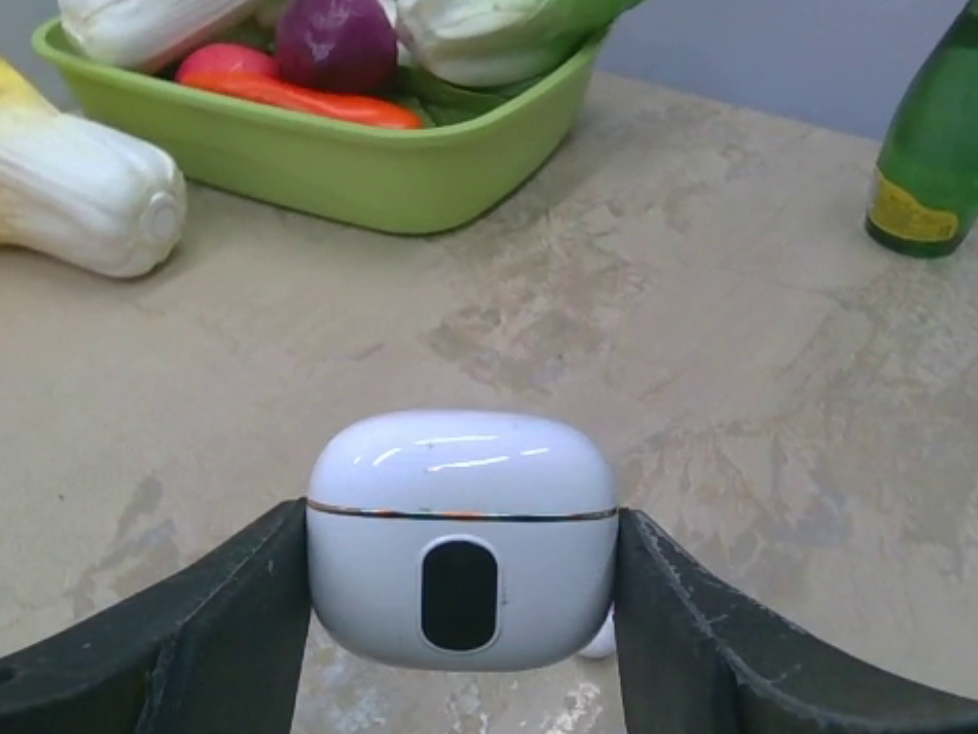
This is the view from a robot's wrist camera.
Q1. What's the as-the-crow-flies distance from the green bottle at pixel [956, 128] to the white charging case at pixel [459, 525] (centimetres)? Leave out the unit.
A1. 43.7

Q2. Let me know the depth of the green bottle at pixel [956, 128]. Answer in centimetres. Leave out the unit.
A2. 43.7

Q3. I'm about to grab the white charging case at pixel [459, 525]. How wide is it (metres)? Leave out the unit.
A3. 0.050

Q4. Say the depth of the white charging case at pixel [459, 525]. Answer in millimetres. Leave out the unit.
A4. 127

